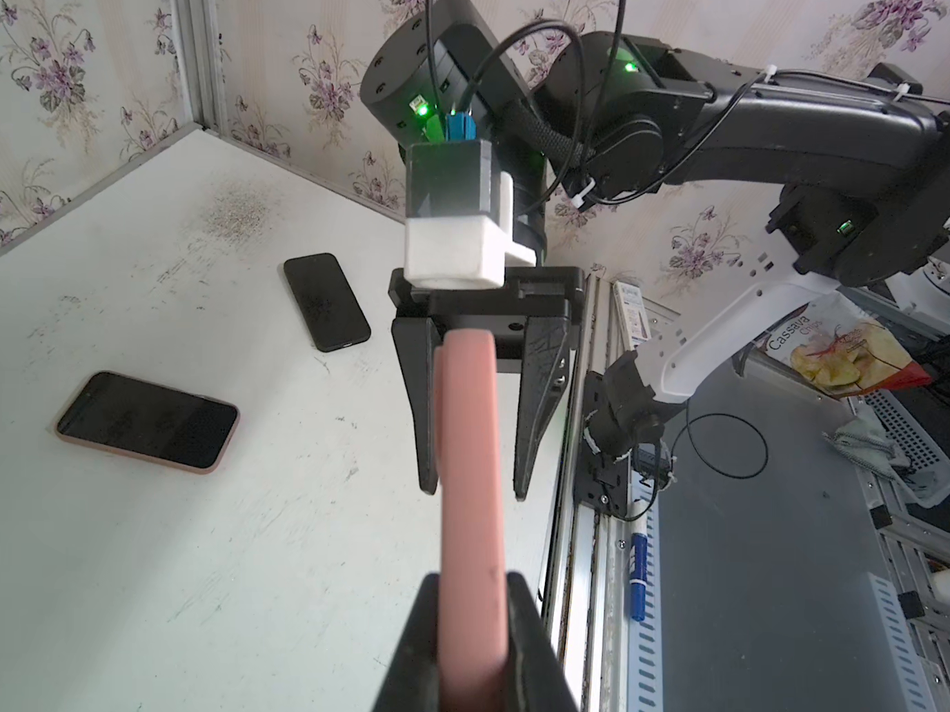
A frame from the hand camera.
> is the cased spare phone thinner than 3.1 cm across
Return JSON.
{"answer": false}
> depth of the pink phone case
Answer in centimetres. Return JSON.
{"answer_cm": 8.4}
